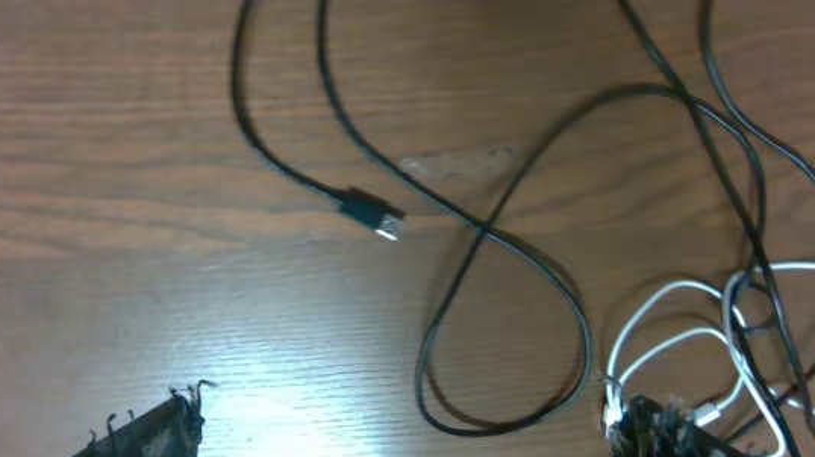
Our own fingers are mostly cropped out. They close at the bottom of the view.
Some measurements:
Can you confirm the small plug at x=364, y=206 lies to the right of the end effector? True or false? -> False
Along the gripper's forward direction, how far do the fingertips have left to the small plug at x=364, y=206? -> Around 22.1 cm
